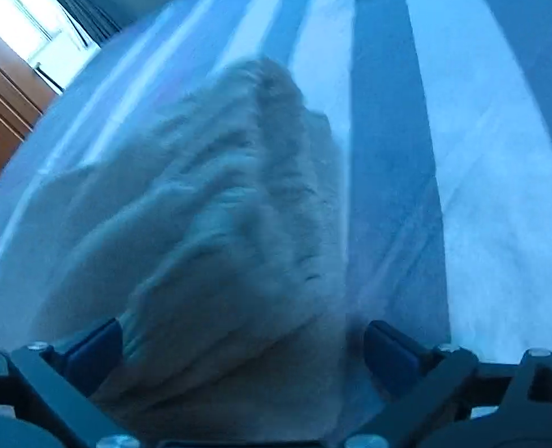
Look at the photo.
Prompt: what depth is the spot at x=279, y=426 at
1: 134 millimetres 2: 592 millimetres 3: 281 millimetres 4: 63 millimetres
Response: 1

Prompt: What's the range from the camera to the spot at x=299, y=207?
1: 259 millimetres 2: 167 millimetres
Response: 2

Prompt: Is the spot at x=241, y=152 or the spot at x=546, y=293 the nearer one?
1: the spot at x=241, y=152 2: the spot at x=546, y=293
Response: 2

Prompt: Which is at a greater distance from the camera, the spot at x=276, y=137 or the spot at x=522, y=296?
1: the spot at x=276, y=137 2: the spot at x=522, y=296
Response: 1

